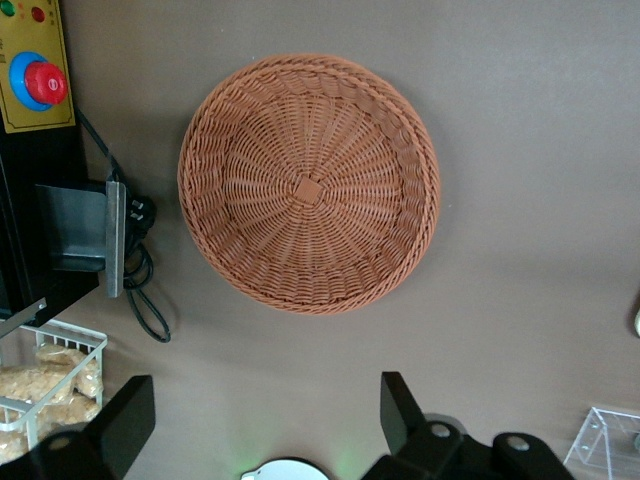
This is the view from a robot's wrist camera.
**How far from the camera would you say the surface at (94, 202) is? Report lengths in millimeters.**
~458 millimeters.

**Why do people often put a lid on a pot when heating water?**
A lid keeps the heat in, so the water boils faster.

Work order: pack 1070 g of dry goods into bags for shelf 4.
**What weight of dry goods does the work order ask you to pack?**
The work order asks for 1070 g of dry goods.

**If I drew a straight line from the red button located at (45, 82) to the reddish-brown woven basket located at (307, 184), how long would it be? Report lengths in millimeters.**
~291 millimeters.

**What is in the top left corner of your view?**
It is a yellow control panel with a big red button on a blue ring.

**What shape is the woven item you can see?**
The woven item is round.

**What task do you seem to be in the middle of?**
It isn't clear what the task is, as my gripper is open and isn't holding anything that I can see.

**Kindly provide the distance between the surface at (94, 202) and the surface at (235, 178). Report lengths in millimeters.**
~168 millimeters.

